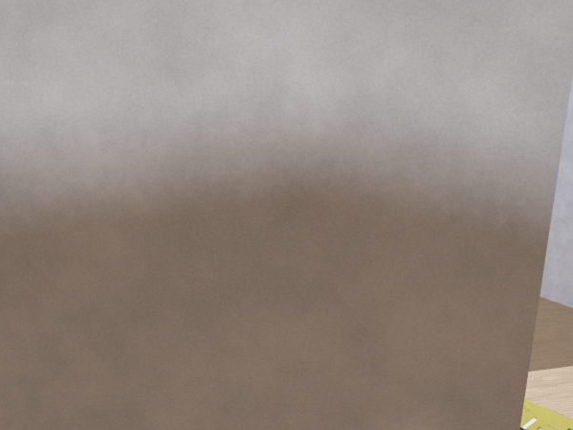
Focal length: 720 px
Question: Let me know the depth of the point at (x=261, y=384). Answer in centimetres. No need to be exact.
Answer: 28 centimetres.

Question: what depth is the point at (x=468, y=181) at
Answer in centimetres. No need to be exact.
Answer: 23 centimetres.

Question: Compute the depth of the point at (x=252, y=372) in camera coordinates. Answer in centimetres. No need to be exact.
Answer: 28 centimetres.

